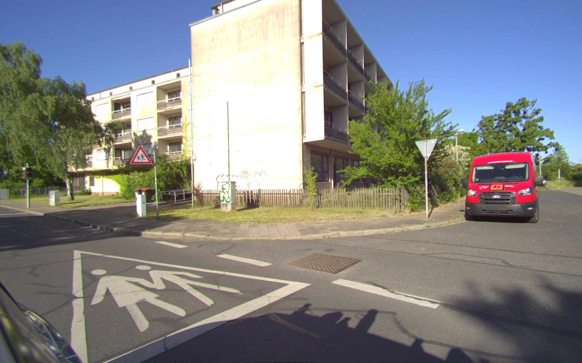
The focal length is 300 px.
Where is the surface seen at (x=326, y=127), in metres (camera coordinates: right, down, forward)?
(2.26, -2.88, 16.89)

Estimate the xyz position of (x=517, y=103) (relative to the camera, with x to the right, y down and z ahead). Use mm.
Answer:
(27877, -9093, 36458)

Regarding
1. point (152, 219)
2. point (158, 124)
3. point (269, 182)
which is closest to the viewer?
point (152, 219)

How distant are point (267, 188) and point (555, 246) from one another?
1352 centimetres

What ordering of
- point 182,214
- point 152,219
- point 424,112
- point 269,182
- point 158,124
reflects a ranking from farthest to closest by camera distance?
1. point 158,124
2. point 269,182
3. point 182,214
4. point 152,219
5. point 424,112

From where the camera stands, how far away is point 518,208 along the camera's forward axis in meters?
9.35

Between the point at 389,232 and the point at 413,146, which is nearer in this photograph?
the point at 389,232

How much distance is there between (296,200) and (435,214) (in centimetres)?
591

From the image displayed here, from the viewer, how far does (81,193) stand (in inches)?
1616

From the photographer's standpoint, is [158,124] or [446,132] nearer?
[446,132]

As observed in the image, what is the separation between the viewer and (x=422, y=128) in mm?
11338

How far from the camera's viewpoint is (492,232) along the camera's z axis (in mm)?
8139

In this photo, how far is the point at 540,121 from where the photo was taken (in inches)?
1472

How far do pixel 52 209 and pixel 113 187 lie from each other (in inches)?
770

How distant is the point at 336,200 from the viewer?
43.4ft

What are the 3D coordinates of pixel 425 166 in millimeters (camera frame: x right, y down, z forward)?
(5882, -559, 12829)

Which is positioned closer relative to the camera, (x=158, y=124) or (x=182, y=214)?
(x=182, y=214)

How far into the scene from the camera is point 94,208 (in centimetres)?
2056

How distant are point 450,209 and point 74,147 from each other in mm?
25323

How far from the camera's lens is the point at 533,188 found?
945 cm

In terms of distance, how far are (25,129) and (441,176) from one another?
28611 mm

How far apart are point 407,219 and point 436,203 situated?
206 inches

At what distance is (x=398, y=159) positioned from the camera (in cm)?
1172
